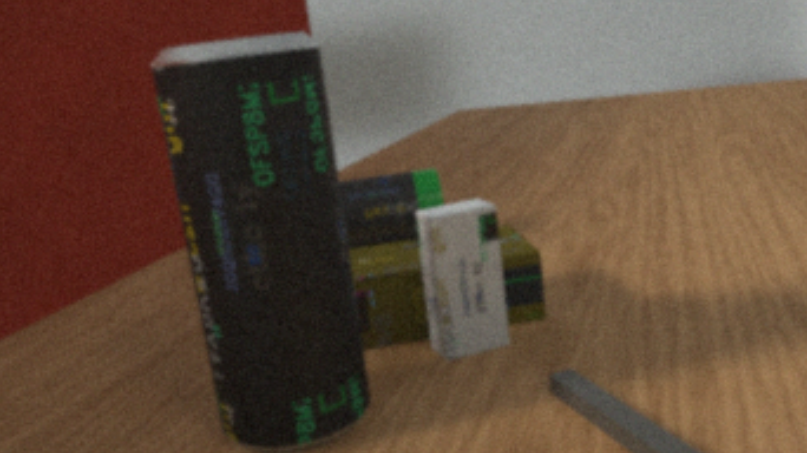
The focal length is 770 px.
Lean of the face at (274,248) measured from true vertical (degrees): 0°
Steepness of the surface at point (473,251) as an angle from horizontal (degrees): 90°
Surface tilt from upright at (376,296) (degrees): 0°
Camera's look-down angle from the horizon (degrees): 14°
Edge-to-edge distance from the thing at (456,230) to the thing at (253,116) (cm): 3.9 centimetres
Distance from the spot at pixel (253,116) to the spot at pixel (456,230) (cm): 10.5 centimetres
